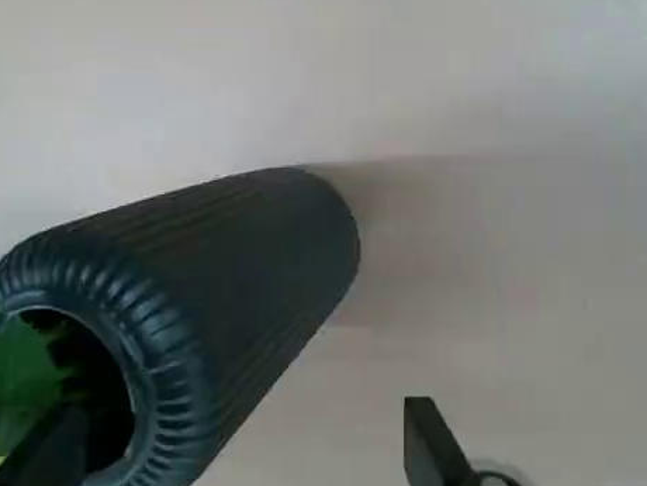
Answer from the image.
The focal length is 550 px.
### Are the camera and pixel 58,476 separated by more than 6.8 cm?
yes

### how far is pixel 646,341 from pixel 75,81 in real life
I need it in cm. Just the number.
37.8

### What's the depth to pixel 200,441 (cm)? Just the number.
16.6

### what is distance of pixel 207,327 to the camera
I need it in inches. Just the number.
6.7

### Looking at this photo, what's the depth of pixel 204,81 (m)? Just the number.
0.330

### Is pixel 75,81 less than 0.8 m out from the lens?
yes

